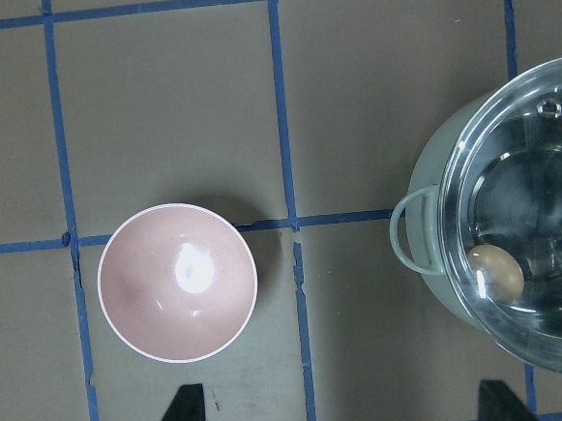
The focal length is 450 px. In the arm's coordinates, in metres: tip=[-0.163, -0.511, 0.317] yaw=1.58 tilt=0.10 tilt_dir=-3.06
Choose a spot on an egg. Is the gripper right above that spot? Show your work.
Egg: at (497, 270)
Going straight down, the gripper lands at: (320, 283)
Gap right in the image ≈ 0.153 m
Gap up in the image ≈ 0.019 m
Image right, in the arm's axes = (cos(yaw), sin(yaw)) = (cos(1.58), sin(1.58)) = (-0.009, 1.000)
Image up, in the arm's axes = (-sin(yaw), cos(yaw)) = (-1.000, -0.009)
Move = gap right × image right + gap up × image up = 0.153 × (-0.009, 1.000) + 0.019 × (-1.000, -0.009) = (-0.020, 0.153) m
Target = tip + move = (-0.163, -0.511) + (-0.020, 0.153) = (-0.183, -0.358) m
Distance to move = √((-0.020)² + 0.153²) = 0.154 m
Lined up (within 0.02 m)? 0.154 ≥ 0.02, so no
